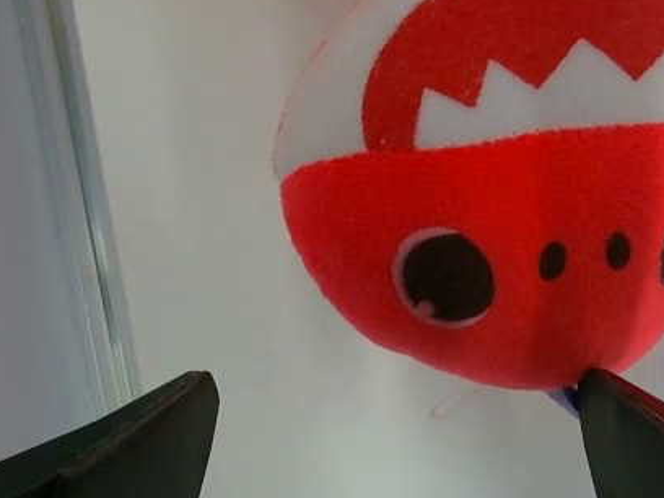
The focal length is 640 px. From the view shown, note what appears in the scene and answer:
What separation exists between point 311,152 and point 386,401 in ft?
0.447

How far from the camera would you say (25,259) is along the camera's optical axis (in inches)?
13.34

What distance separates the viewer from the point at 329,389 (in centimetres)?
25.8

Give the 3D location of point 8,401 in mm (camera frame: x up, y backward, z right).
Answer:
(-76, -325, -161)

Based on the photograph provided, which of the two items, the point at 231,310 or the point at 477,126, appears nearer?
the point at 477,126

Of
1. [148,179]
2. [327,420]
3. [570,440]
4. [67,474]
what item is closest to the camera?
[67,474]

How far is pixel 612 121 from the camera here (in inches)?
4.77

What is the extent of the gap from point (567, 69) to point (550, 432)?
0.147 metres

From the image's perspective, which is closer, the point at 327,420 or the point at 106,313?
the point at 327,420

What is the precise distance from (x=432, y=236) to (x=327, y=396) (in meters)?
0.145

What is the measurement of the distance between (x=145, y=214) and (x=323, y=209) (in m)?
0.166

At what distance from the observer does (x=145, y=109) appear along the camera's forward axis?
278mm

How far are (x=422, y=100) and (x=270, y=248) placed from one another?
142mm

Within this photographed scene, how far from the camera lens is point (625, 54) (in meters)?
0.121

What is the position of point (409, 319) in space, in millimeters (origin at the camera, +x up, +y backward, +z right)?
(-15, -137, 17)

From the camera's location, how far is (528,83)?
0.404 ft

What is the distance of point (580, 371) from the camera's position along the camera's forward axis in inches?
5.37

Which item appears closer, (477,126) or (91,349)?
(477,126)

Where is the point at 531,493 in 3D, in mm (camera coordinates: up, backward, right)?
(-92, -227, 75)

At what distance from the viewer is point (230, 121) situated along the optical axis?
0.858 feet

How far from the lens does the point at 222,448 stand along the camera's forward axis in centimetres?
28.4

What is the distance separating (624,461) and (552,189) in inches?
2.14

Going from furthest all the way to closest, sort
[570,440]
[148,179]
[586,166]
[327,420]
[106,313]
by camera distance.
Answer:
[106,313] → [148,179] → [327,420] → [570,440] → [586,166]
